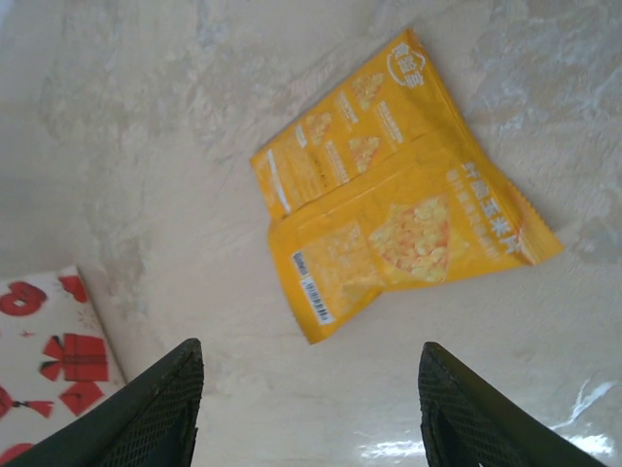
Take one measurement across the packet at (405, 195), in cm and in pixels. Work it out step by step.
Actual span: about 13.8 cm
Edges: (282, 282), (478, 145)
Apparent span = sqrt((478 - 282)^2 + (282 - 145)^2) = 239 px
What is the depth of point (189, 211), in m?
0.32
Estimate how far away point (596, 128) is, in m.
0.17
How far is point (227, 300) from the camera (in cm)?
30.3
